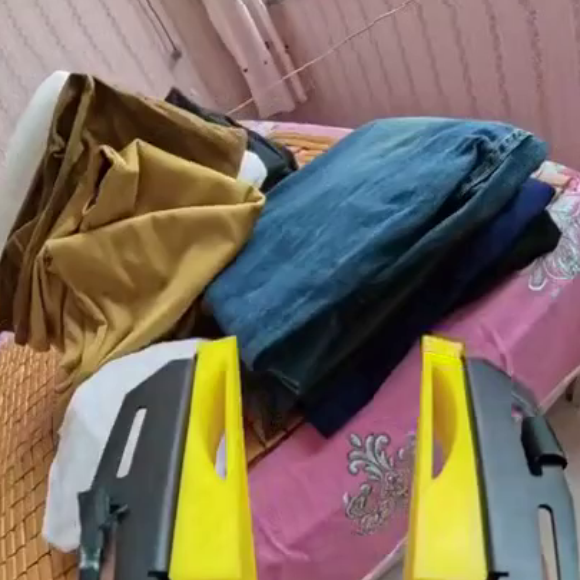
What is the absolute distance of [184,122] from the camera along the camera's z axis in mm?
460

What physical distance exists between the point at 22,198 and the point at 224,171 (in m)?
0.237

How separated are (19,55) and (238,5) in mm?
1084

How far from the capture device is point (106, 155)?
382 mm

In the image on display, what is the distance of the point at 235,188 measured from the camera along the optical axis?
1.490 feet

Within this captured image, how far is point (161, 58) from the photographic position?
190.3cm

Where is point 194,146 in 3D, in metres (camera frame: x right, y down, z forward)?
(-0.118, -0.175, 0.474)

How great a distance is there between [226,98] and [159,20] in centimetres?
57.9

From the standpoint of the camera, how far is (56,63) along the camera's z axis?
165.4 centimetres

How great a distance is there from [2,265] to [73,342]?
0.111m

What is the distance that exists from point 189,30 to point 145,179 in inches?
77.71

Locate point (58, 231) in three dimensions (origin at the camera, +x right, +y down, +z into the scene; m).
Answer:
(-0.233, -0.063, 0.370)

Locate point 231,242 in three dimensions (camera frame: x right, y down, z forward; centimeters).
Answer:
(-6.5, -5.2, 44.0)

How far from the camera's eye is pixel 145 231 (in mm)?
407

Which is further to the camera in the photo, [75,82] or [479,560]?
[75,82]

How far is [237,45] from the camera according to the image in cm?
191.2

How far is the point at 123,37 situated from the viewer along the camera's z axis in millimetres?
1758

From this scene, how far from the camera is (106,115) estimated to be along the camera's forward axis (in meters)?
0.407

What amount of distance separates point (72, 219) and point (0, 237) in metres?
0.083
